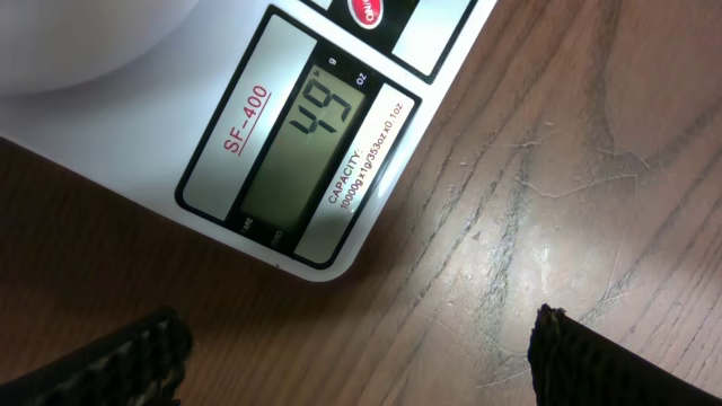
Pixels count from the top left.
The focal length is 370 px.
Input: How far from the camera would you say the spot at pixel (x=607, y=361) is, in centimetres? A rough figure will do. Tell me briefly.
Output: From where the picture was taken, the spot at pixel (x=607, y=361) is about 7 cm away.
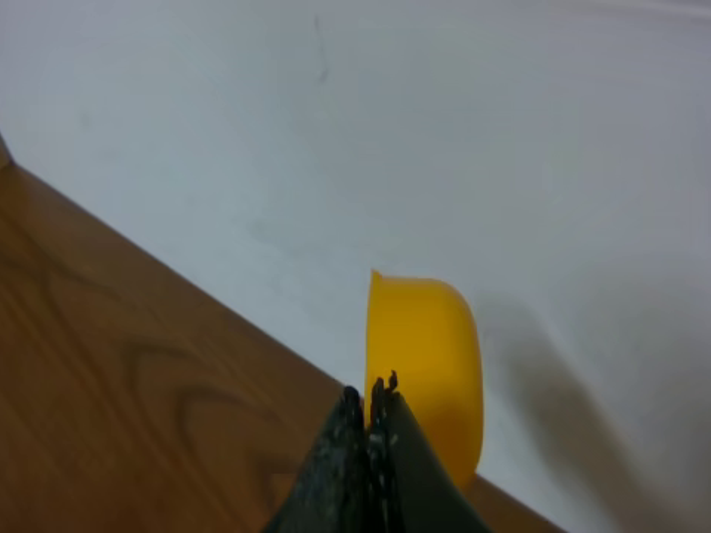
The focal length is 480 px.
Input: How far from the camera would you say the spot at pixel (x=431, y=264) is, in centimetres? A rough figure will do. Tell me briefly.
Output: From where the picture was taken, the spot at pixel (x=431, y=264) is about 31 cm away.
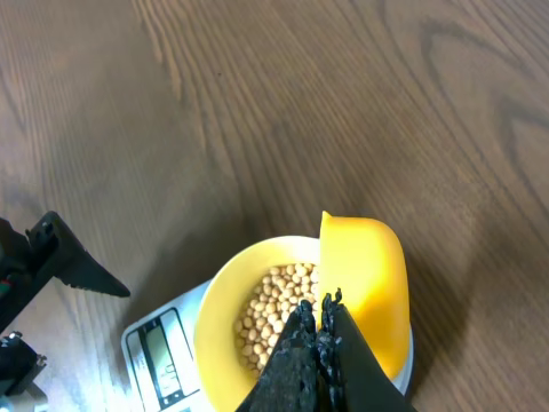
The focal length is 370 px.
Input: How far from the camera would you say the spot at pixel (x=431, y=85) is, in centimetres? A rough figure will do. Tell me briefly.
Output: From where the picture was taken, the spot at pixel (x=431, y=85) is about 33 cm away.
